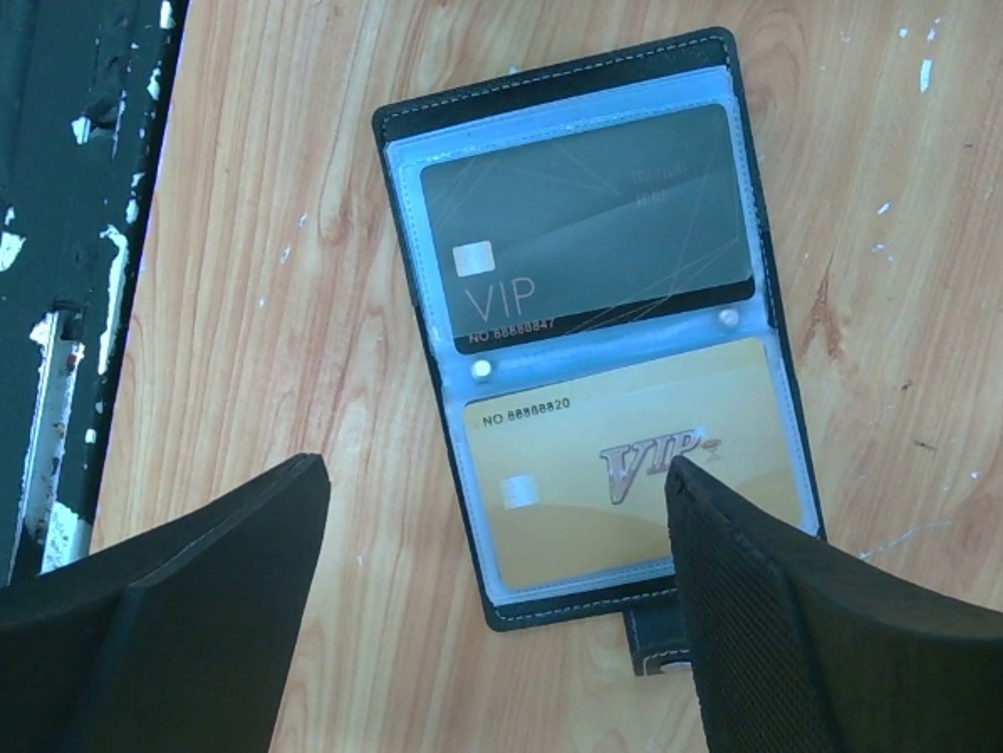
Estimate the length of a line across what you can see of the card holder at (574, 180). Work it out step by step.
True span ≈ 17.4 cm
Edge pixels: (549, 67), (684, 659)
Span in the image = √((684 − 549)² + (659 − 67)²) = 607 px
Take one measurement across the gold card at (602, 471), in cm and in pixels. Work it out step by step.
True span ≈ 8.6 cm
Edge pixels: (482, 500), (784, 429)
Span in the image = √((784 − 482)² + (500 − 429)²) = 310 px
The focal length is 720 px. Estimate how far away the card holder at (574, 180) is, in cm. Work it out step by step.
Distance = focal length × true span / span in the image = 720 × 17.4 / 607 = 20.6 cm
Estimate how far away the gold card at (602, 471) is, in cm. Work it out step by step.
Distance = focal length × true span / span in the image = 720 × 8.6 / 310 = 20.0 cm
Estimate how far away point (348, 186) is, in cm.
21.2
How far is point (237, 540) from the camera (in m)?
0.103
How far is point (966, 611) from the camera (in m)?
0.074
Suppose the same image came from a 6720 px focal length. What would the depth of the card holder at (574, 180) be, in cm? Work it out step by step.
Distance = focal length × true span / span in the image = 6720 × 17.4 / 607 = 192.6 cm
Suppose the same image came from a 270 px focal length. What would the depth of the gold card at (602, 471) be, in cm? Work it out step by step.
Distance = focal length × true span / span in the image = 270 × 8.6 / 310 = 7.5 cm
